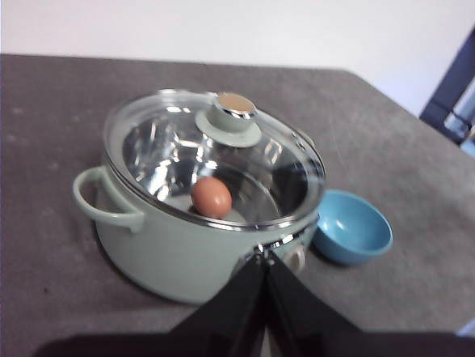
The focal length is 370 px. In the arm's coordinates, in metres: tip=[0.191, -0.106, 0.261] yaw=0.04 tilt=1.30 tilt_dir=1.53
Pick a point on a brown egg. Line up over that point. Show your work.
Brown egg: at (211, 197)
Going straight down, the gripper lands: below the image
Offset right in the image ≈ -0.015 m
Offset up in the image ≈ 0.236 m
Image right, in the arm's axes = (cos(yaw), sin(yaw)) = (cos(0.04), sin(0.04)) = (0.999, 0.040)
Image up, in the arm's axes = (-sin(yaw), cos(yaw)) = (-0.040, 0.999)
Move = offset right × image right + offset up × image up = -0.015 × (0.999, 0.040) + 0.236 × (-0.040, 0.999) = (-0.024, 0.235) m
Target = tip + move = (0.191, -0.106) + (-0.024, 0.235) = (0.167, 0.129) m
Distance to move = √((-0.024)² + 0.235²) = 0.236 m
Already lined up (within 0.02 m)? 0.236 ≥ 0.02, so no
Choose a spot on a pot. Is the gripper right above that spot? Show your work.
Pot: at (187, 237)
Going straight down, the gripper lands: below the image
Offset right in the image ≈ -0.030 m
Offset up in the image ≈ 0.137 m
Image right, in the arm's axes = (cos(yaw), sin(yaw)) = (cos(0.04), sin(0.04)) = (0.999, 0.040)
Image up, in the arm's axes = (-sin(yaw), cos(yaw)) = (-0.040, 0.999)
Move = offset right × image right + offset up × image up = -0.030 × (0.999, 0.040) + 0.137 × (-0.040, 0.999) = (-0.035, 0.136) m
Target = tip + move = (0.191, -0.106) + (-0.035, 0.136) = (0.156, 0.030) m
Distance to move = √((-0.035)² + 0.136²) = 0.140 m
Lined up (within 0.02 m)? 0.140 ≥ 0.02, so no
